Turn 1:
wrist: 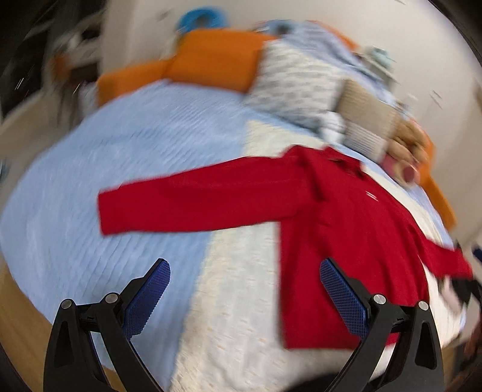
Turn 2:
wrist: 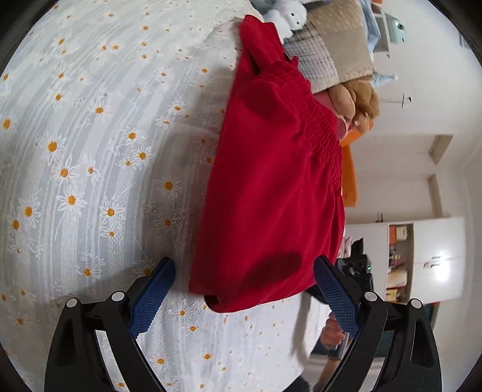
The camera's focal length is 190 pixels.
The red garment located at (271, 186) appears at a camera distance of 109 millimeters.
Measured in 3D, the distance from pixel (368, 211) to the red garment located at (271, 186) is 2626 millimeters.
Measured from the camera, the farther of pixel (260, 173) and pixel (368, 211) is pixel (368, 211).
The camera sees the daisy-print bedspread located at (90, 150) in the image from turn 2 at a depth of 69 millimeters.
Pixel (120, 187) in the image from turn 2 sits 84 millimeters from the camera.
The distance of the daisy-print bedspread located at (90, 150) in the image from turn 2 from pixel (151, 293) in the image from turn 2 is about 81 millimeters.
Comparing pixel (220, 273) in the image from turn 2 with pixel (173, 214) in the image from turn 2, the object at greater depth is pixel (173, 214) in the image from turn 2.
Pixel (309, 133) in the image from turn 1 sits 762 millimeters from the camera.
